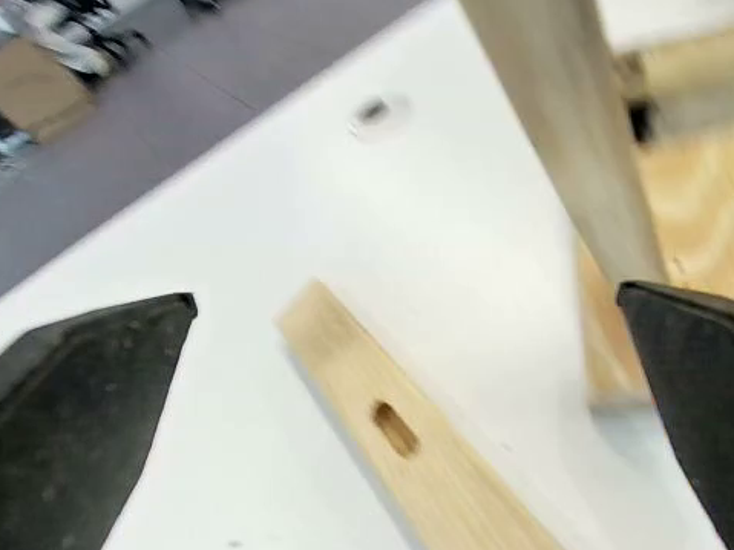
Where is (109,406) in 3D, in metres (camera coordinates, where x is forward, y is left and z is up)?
(0.070, 0.039, -0.020)

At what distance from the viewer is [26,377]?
5.8 centimetres

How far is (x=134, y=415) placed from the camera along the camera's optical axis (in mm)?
76

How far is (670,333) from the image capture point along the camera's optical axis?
0.080 meters

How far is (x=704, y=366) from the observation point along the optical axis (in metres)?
0.072

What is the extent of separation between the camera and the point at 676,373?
0.260 ft

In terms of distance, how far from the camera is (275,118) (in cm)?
49.2

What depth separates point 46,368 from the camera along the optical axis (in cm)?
6.1

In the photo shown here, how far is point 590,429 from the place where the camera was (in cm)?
19.1

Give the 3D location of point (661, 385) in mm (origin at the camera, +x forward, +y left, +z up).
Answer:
(84, -54, -20)

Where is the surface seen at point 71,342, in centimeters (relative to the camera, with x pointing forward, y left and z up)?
(6.6, 4.2, -1.0)

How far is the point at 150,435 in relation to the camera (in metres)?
0.083
